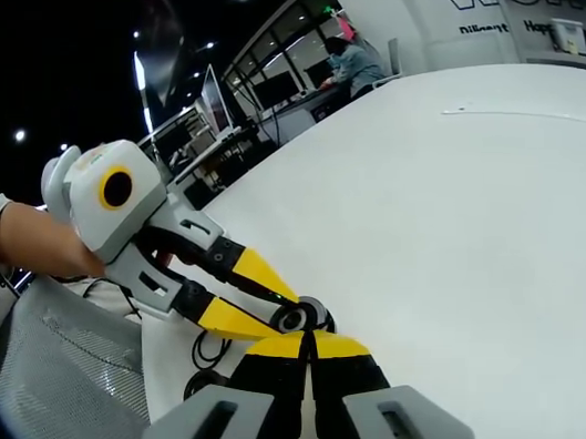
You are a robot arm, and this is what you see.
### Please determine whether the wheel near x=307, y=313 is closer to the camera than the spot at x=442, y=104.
Yes.

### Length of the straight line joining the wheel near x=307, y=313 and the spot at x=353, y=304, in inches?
I'd say 1.3 inches.

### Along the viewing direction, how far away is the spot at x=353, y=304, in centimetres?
Maybe 14.5 centimetres.

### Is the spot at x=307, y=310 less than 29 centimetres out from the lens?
Yes.

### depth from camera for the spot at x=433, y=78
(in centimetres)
58.8 centimetres or so.

